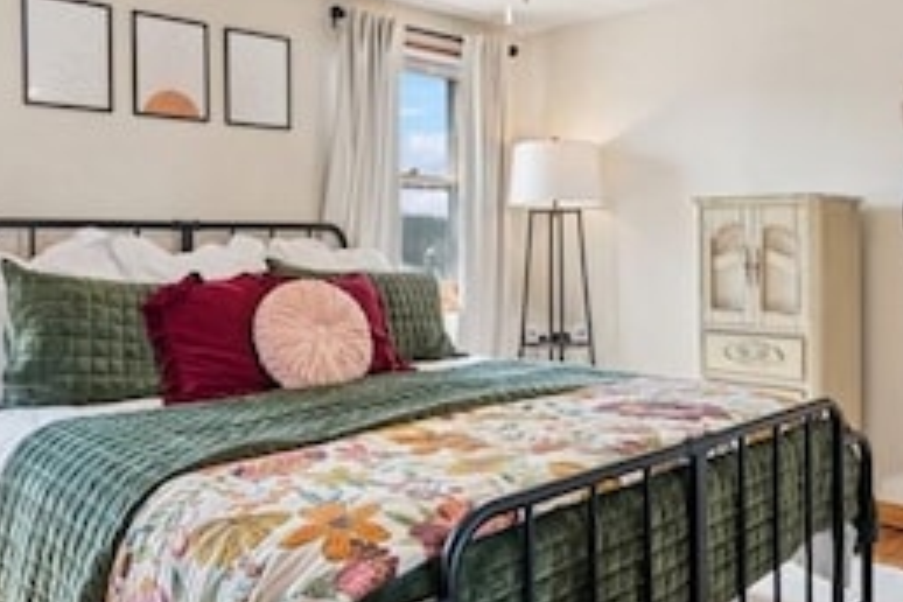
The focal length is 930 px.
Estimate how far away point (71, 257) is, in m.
3.154
